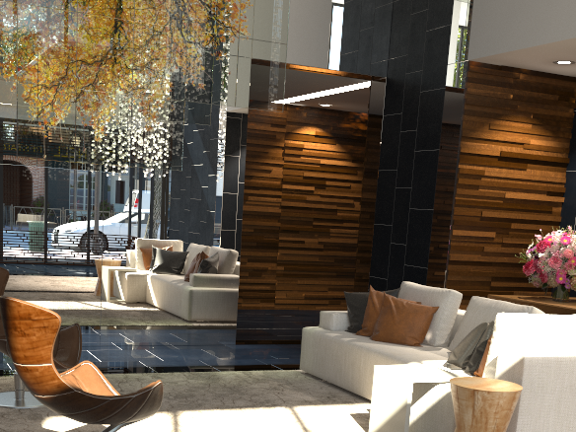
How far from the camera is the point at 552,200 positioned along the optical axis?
8.53m

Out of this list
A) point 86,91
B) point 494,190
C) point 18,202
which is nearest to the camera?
point 86,91

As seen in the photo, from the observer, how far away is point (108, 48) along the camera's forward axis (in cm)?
711

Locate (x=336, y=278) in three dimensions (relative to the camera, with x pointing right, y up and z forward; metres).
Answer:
(0.71, -0.92, 12.47)

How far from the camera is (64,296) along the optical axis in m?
7.89

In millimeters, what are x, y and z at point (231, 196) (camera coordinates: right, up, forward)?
(-562, 174, 8582)

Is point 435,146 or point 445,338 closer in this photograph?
point 445,338

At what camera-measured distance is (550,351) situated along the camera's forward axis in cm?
487

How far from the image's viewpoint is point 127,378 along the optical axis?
6584 millimetres

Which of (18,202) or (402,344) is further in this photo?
(18,202)

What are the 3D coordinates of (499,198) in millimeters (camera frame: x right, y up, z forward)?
(2000, 143, 8277)

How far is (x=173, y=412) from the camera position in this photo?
5547 millimetres

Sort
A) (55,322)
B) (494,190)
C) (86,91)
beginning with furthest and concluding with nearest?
1. (494,190)
2. (86,91)
3. (55,322)

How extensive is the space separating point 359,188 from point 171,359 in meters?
5.65

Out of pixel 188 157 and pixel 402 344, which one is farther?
pixel 188 157

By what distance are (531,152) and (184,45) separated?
3417mm

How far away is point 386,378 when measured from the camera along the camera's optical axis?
5.15 metres

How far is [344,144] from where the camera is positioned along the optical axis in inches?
490

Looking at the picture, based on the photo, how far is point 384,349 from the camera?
6.22 meters

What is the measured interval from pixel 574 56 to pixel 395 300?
2.66 meters

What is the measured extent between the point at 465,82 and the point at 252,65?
76.8 inches

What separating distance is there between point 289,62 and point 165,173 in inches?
66.1

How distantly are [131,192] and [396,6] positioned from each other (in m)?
3.35
